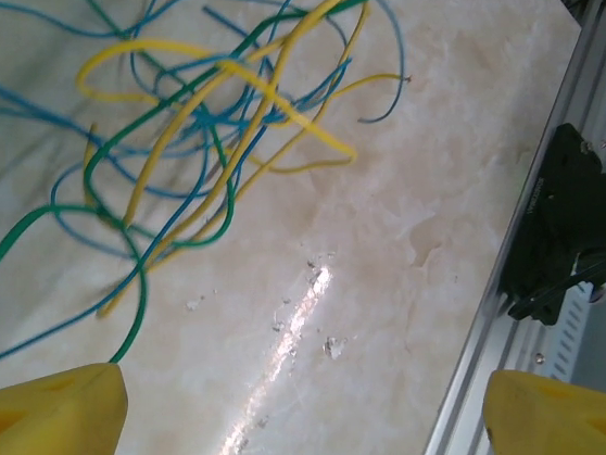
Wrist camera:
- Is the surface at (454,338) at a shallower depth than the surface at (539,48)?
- Yes
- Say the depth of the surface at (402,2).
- 35.1 centimeters
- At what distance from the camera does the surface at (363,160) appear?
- 30.8 centimeters
